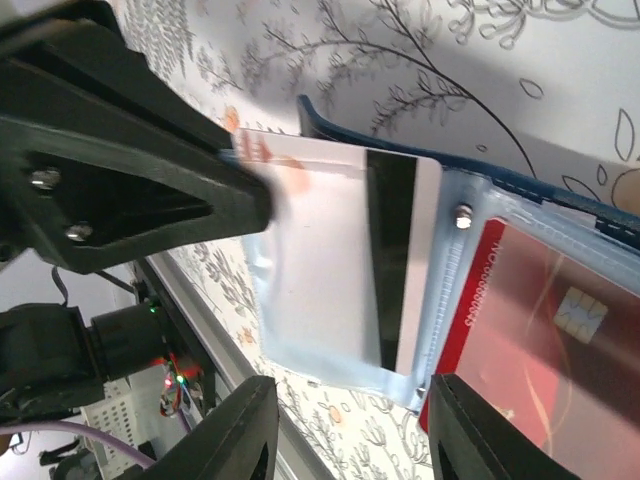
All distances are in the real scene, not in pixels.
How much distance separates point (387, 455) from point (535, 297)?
12.3 centimetres

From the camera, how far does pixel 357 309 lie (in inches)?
5.12

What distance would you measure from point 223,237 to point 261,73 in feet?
0.34

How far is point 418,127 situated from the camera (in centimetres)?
13.1

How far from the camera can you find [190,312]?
1.296 ft

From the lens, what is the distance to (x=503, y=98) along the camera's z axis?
10.6cm

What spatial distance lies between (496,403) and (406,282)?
41 mm

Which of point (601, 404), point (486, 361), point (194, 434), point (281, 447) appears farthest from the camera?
point (281, 447)

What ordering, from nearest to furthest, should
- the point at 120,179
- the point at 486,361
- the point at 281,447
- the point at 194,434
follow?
1. the point at 194,434
2. the point at 486,361
3. the point at 120,179
4. the point at 281,447

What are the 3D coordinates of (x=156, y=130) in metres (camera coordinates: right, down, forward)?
(-0.044, -0.030, 0.119)

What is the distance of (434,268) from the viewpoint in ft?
0.37

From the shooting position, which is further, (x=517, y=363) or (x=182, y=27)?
(x=182, y=27)

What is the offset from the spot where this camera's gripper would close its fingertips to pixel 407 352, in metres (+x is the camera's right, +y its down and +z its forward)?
(0.019, 0.000, 0.037)

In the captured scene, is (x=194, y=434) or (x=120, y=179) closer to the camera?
(x=194, y=434)

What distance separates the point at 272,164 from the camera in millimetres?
113

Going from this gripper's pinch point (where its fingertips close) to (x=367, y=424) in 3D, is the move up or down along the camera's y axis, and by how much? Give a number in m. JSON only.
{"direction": "down", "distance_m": 0.049}

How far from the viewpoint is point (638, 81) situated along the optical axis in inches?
3.20

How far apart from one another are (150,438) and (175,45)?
0.72m

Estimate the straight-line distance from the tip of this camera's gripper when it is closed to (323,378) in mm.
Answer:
66

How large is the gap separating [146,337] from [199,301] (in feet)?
0.23

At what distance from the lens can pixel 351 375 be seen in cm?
14.9

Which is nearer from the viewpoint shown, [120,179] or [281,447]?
[120,179]

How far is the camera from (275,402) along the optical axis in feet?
0.31

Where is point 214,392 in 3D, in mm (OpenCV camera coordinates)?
(-90, 132, 376)

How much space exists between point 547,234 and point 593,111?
0.03 metres

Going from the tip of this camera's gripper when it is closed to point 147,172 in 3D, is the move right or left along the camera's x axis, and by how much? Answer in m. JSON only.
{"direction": "left", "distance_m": 0.055}

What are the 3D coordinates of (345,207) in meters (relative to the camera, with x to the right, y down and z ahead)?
(0.007, -0.008, 0.111)
